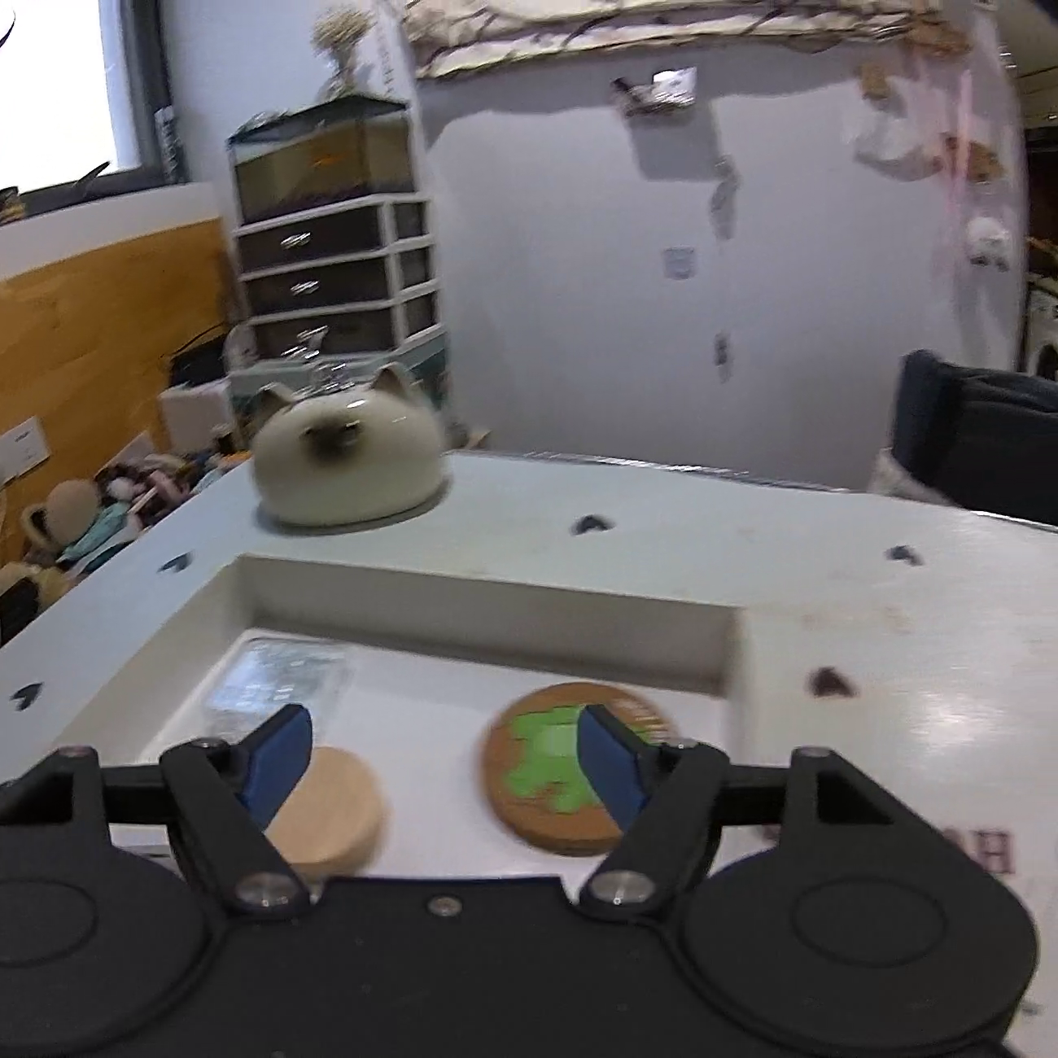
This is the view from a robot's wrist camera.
> How far back from the lens is the ceramic cat-shaped pot?
About 47.8 centimeters from the camera.
> How wide should I open the fingers to get around the ceramic cat-shaped pot?
It measures about 12.0 centimeters.
> Quick question, how long is the ceramic cat-shaped pot?
It measures roughly 16.9 centimeters.
